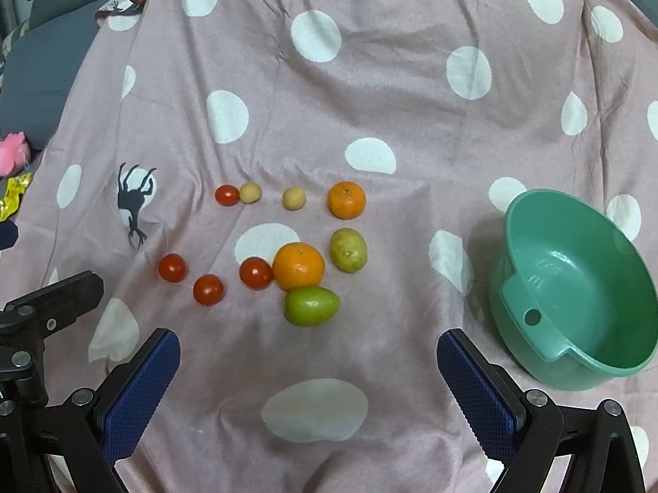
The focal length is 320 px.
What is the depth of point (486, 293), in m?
0.269
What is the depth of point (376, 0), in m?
0.298
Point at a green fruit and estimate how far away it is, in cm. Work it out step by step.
Position in the image: (311, 305)
Endpoints: (284, 306), (339, 306)
Apparent size = 339 - 284 = 55 px
Physical size ≈ 4.5 cm
Depth = focal length · physical size / apparent size = 320 · 4.5 / 55 = 26.2 cm
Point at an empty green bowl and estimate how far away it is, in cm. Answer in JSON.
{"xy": [576, 283], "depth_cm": 24.5}
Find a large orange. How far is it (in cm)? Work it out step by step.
Position in the image: (299, 265)
Endpoints: (272, 270), (323, 260)
Apparent size = √((323 - 272)² + (270 - 260)²) = 52 px
Physical size ≈ 4.6 cm
Depth = focal length · physical size / apparent size = 320 · 4.6 / 52 = 28.3 cm
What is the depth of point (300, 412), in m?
0.184
